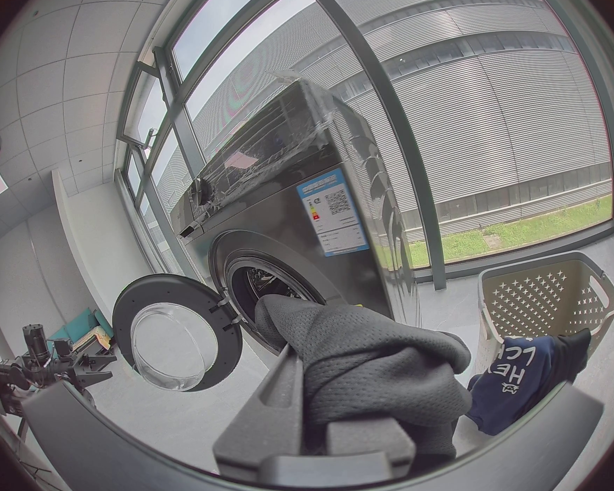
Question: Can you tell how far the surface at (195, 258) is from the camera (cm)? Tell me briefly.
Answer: Roughly 53 centimeters from the viewpoint.

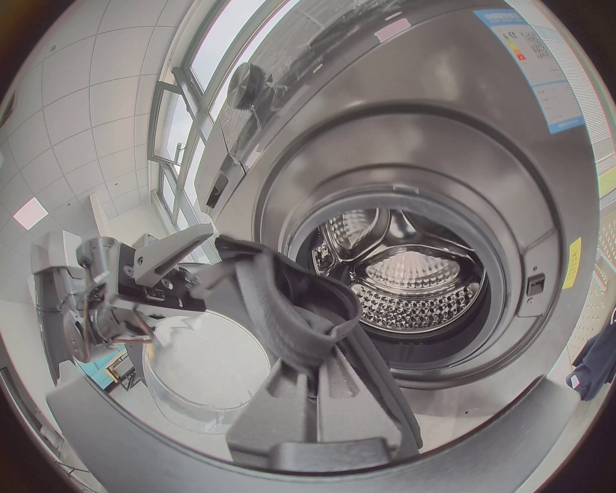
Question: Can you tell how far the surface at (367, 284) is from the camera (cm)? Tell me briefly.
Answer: Roughly 54 centimeters from the viewpoint.

